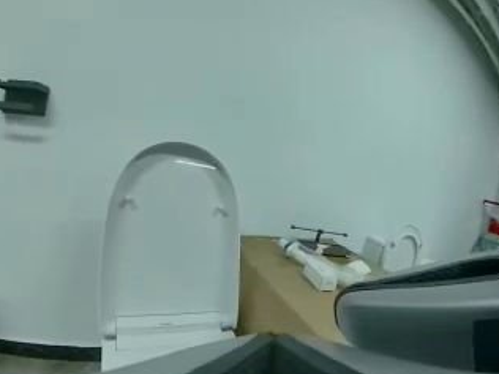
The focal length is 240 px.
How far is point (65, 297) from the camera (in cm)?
75.6
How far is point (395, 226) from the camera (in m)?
1.431
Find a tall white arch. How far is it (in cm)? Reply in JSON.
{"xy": [171, 234], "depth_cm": 63.4}
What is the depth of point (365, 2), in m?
0.946
